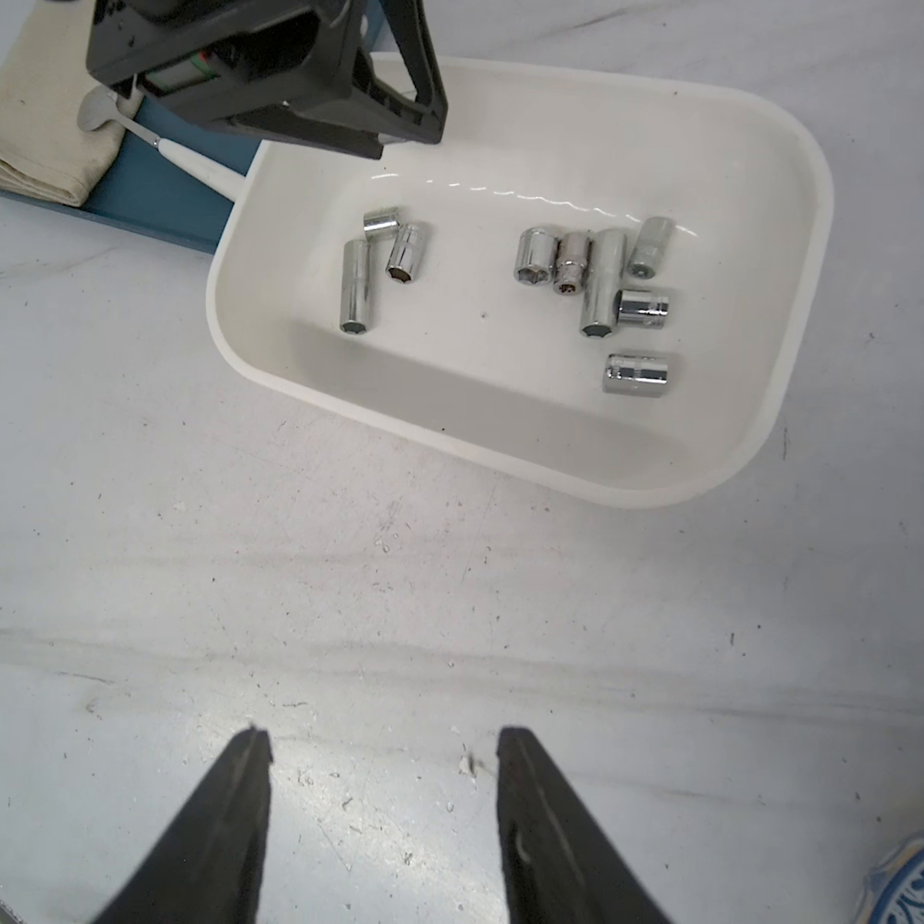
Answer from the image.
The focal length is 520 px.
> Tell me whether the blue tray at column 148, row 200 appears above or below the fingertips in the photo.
above
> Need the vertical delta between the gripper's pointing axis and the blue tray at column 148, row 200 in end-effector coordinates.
79 millimetres up
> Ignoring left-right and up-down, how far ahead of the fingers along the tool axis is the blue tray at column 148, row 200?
338 millimetres
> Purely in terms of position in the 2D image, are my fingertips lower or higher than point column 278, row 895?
higher
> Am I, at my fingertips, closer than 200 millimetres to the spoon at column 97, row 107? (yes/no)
no
